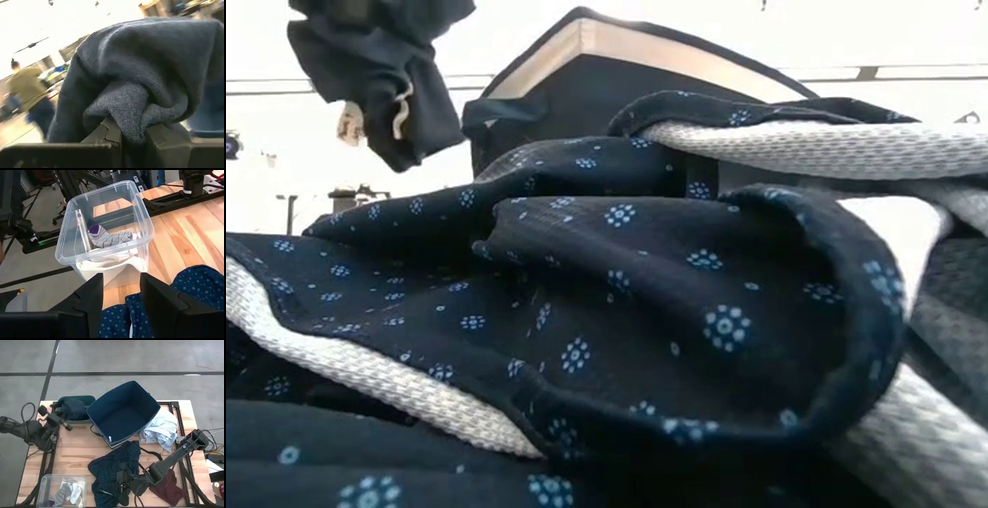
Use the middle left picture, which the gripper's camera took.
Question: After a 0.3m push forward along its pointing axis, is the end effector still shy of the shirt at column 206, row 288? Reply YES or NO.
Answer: NO

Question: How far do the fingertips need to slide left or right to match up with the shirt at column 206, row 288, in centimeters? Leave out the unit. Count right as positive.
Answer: +17.3

